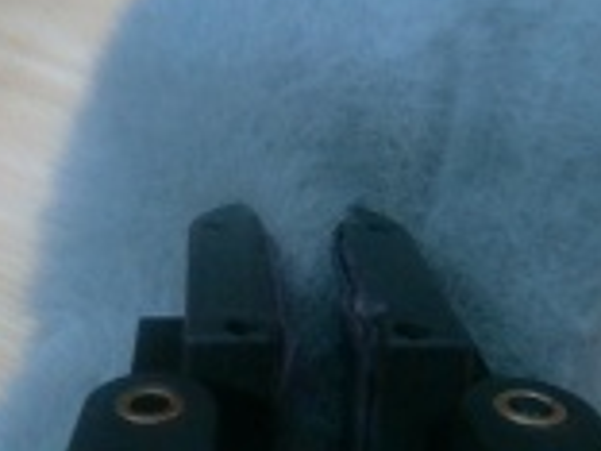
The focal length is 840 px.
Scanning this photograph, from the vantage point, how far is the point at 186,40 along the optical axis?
0.376ft

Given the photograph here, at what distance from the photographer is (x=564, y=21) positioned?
0.391 feet

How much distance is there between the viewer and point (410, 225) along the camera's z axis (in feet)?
0.33

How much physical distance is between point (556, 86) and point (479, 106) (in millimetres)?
12

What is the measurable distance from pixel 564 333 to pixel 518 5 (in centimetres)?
4.7

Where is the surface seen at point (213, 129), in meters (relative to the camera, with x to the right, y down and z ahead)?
(-0.011, -0.012, 0.106)

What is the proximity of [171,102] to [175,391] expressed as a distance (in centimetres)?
5.1

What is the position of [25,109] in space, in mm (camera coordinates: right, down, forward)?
(-72, -30, 213)

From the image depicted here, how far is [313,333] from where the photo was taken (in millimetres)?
91

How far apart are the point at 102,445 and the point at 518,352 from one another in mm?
51

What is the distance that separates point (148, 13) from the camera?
0.400 ft

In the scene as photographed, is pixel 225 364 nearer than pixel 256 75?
Yes

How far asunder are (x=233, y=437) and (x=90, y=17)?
0.18m

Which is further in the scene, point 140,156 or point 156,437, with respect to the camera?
point 140,156

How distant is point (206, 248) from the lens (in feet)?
0.30

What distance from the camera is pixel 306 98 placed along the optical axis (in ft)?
0.34

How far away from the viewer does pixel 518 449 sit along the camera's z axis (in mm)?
66

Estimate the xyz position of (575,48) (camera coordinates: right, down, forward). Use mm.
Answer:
(36, -24, 117)

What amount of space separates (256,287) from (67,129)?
0.14 m

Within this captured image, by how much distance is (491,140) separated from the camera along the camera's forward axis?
109mm

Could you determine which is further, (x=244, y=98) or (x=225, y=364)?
(x=244, y=98)
